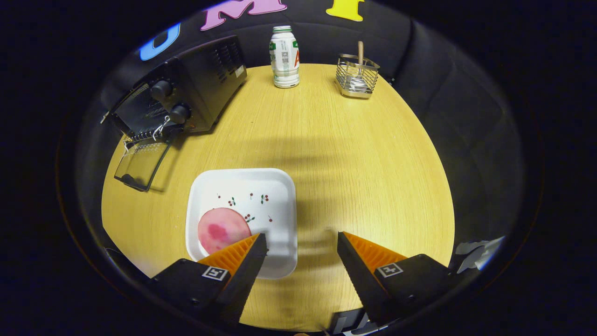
depth at the point at (364, 202): 19.2 centimeters
farther of the point at (362, 229) and the point at (374, 126): the point at (374, 126)
more distant of the point at (345, 106) / the tabletop seen at (364, 154): the point at (345, 106)
depth at the point at (222, 132): 24.9 centimeters
point-to-point distance the tabletop seen at (364, 154)–the point at (323, 138): 7.1 centimeters
